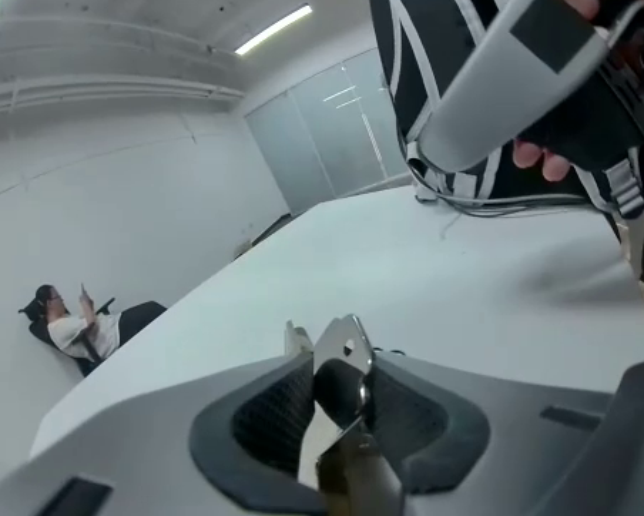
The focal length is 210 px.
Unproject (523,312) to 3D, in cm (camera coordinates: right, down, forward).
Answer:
(12.9, 3.7, 10.4)

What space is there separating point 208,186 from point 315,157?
2.060 metres

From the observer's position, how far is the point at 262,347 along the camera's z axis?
200mm

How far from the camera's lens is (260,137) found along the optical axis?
4025 mm

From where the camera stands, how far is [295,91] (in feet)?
11.082

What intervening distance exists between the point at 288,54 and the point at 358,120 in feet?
6.039

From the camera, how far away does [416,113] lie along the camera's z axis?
0.710 ft

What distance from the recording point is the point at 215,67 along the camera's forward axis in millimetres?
3075

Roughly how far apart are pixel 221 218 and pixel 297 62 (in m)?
3.138

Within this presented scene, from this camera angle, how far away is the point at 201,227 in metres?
2.821

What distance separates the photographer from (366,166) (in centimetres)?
377.8

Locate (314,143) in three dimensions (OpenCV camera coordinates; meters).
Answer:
(-0.169, -2.206, 3.827)

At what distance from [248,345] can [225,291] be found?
7.61 inches

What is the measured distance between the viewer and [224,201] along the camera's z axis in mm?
3281

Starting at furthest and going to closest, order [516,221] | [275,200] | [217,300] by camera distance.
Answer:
[275,200] > [217,300] > [516,221]

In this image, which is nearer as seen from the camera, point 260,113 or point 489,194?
point 489,194

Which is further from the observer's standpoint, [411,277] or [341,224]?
[341,224]

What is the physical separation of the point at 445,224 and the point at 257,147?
493.4 cm

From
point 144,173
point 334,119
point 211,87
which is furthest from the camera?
point 334,119

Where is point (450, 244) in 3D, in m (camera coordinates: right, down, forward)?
(0.134, -0.014, 0.201)

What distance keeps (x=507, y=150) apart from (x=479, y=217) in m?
0.082

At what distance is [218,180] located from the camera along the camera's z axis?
127.29 inches

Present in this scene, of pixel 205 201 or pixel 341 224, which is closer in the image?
pixel 341 224
